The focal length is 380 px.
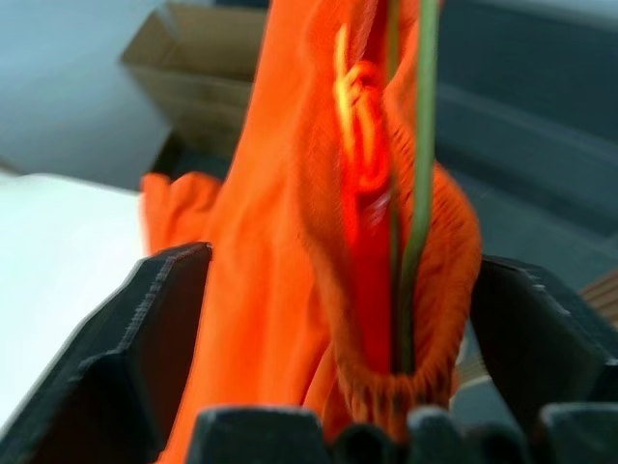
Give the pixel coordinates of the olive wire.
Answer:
[424,174]

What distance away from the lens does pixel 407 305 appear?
0.266ft

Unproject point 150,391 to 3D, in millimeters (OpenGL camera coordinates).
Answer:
(-26, -28, -64)

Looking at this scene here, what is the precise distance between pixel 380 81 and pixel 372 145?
26mm

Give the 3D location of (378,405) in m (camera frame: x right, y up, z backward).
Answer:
(0.012, -0.030, -0.064)

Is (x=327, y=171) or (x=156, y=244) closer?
(x=327, y=171)

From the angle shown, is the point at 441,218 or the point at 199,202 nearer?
the point at 441,218

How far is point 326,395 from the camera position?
0.087 meters

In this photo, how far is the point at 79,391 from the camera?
0.181ft

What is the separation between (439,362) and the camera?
2.70 inches

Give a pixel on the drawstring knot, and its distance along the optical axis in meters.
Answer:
(357, 107), 0.113 meters

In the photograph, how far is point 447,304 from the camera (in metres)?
0.076

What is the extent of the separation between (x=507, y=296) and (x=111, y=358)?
0.073m

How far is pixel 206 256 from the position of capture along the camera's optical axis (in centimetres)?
10.3

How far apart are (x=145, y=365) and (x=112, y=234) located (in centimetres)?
34.5

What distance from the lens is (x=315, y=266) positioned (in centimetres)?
8.6

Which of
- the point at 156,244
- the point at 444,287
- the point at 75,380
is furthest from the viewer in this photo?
the point at 156,244

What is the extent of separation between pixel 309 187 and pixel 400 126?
0.093ft

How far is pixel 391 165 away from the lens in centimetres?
9.9
